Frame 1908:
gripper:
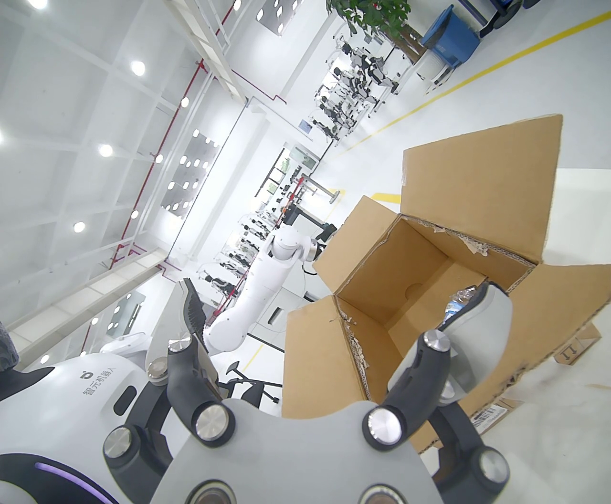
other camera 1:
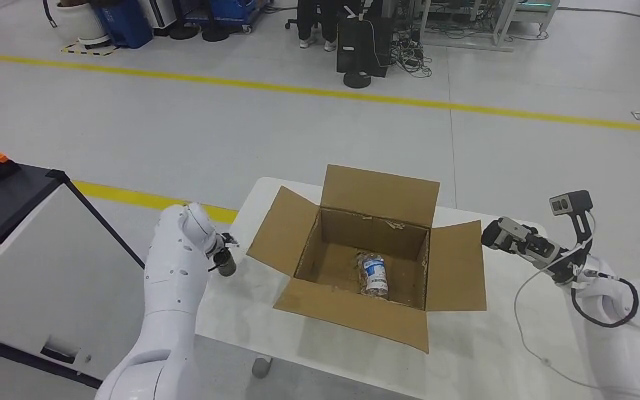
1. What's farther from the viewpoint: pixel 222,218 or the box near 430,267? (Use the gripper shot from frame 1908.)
Pixel 222,218.
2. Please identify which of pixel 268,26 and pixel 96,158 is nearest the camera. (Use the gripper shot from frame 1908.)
Pixel 96,158.
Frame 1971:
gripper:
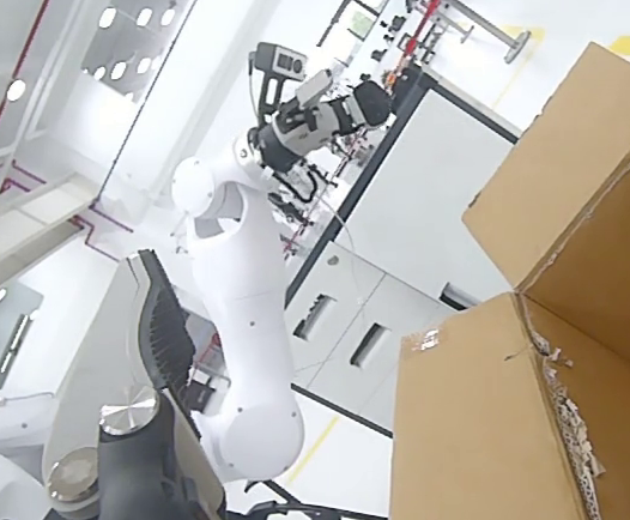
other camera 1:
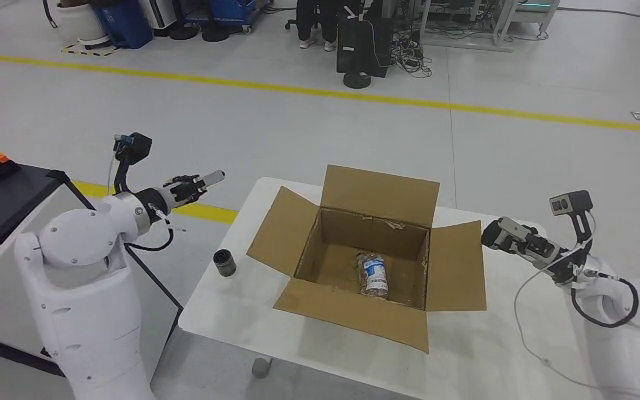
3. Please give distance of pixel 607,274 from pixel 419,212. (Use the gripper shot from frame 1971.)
0.6 m.
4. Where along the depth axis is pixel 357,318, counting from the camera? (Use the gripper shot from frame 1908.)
0.5 m.
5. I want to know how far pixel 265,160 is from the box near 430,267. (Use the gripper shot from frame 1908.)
5.6 m.
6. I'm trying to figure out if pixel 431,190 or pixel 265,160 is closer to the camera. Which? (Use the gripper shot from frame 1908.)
Pixel 431,190.
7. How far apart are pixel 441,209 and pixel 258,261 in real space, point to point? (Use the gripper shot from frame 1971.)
0.5 m.
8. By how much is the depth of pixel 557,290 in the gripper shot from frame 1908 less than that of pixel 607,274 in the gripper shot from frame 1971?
0.3 m.
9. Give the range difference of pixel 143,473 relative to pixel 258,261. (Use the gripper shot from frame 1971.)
-0.6 m.
